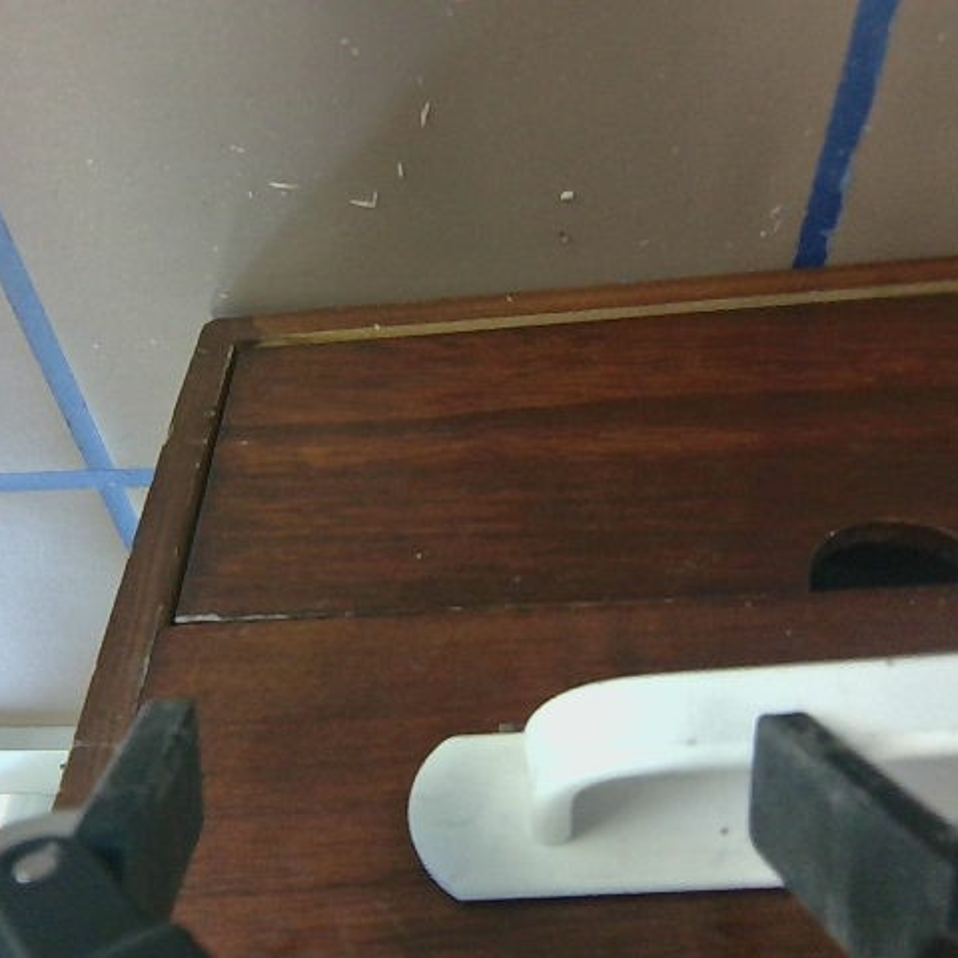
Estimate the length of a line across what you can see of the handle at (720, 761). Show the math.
Real size ≈ 3.8 cm
Edge pixels: (714, 671), (730, 888)
Size in pixels = sqrt((730 - 714)^2 + (888 - 671)^2) = 218 px
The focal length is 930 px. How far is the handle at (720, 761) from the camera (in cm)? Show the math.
Depth = focal length * real size / size in pixels = 930 * 3.8 / 218 = 16.2 cm
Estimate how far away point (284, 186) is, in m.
0.260
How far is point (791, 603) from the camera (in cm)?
19.7
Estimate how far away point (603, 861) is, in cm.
15.8
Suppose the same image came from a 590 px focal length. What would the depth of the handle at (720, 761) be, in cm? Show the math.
Depth = focal length * real size / size in pixels = 590 * 3.8 / 218 = 10.3 cm
